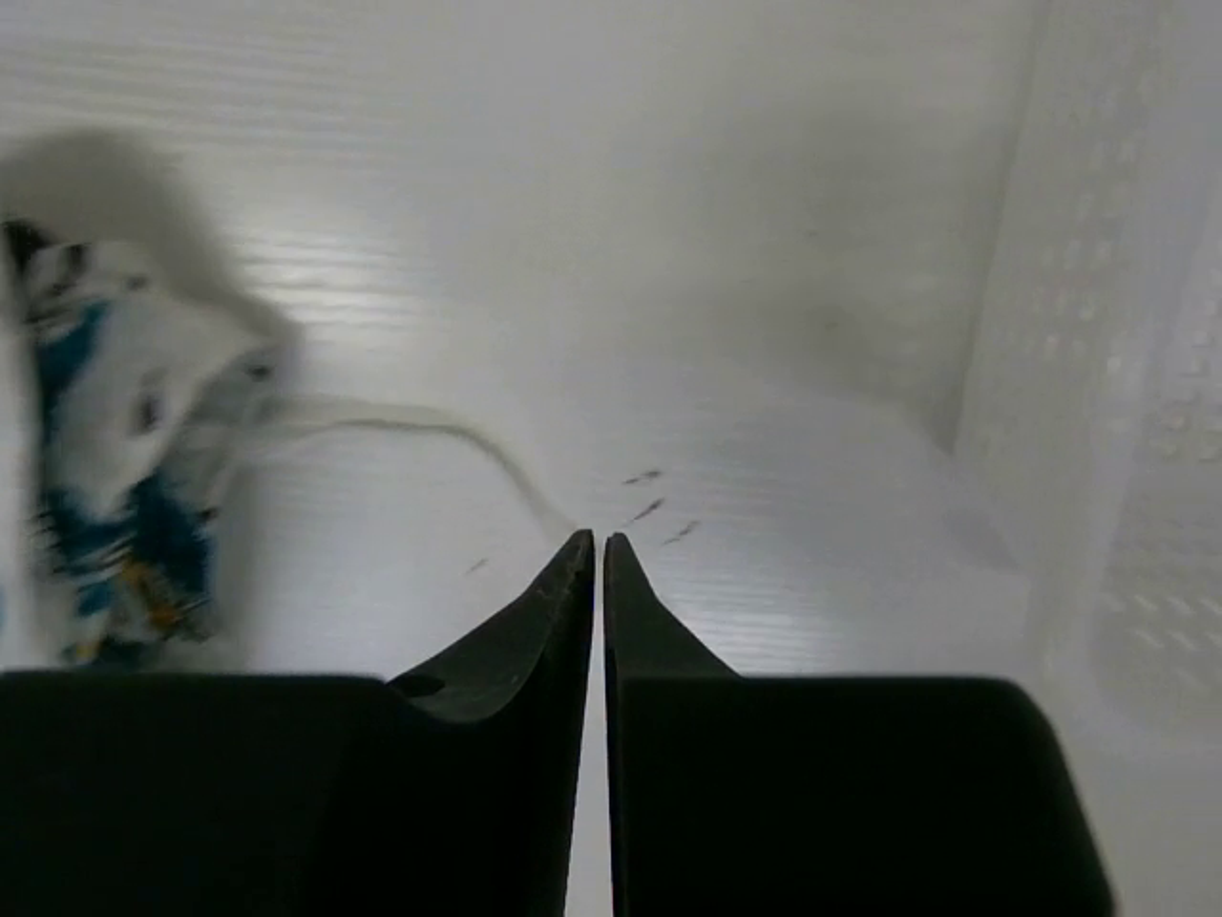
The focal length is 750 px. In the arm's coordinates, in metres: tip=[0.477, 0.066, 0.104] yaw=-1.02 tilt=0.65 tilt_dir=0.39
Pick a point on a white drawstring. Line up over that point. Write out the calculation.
White drawstring: pixel (421, 421)
Spot straight below the gripper: (578, 452)
Offset right in the image ≈ -0.046 m
Offset up in the image ≈ 0.011 m
Image right, in the arm's axes = (cos(yaw), sin(yaw)) = (cos(-1.02), sin(-1.02)) = (0.523, -0.852)
Image up, in the arm's axes = (-sin(yaw), cos(yaw)) = (0.852, 0.523)
Move = offset right × image right + offset up × image up = -0.046 × (0.523, -0.852) + 0.011 × (0.852, 0.523) = (-0.015, 0.045) m
Target = tip + move = (0.477, 0.066) + (-0.015, 0.045) = (0.462, 0.111) m
Distance to move = √((-0.015)² + 0.045²) = 0.047 m
Lined up to begin with (within 0.02 m)? 0.047 ≥ 0.02, so no
